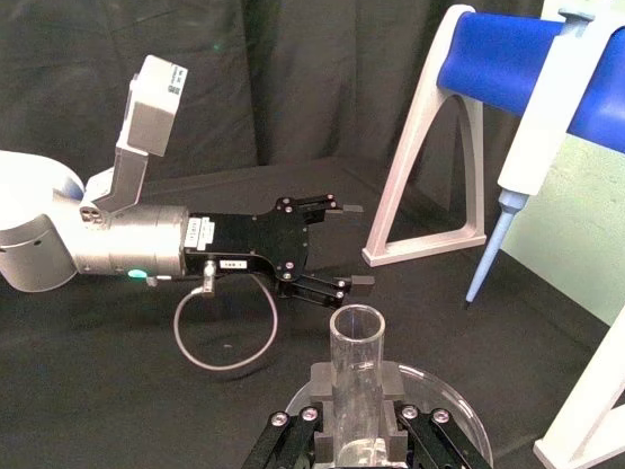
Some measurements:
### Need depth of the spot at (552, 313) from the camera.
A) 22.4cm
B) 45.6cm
B)

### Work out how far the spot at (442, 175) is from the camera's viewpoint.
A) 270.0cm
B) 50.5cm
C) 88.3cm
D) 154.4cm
C)

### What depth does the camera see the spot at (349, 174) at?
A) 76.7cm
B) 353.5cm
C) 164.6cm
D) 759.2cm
A)

